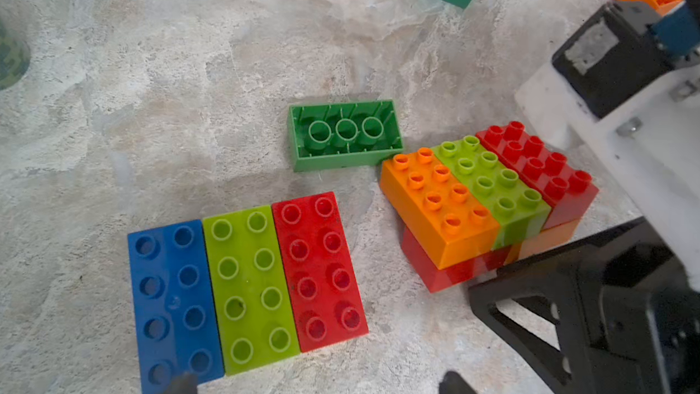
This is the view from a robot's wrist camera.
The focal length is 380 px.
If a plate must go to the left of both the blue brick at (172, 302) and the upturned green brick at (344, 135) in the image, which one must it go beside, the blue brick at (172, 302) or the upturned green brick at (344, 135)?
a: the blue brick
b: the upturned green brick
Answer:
a: the blue brick
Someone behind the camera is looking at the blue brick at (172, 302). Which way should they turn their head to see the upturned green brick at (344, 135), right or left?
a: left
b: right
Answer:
b: right
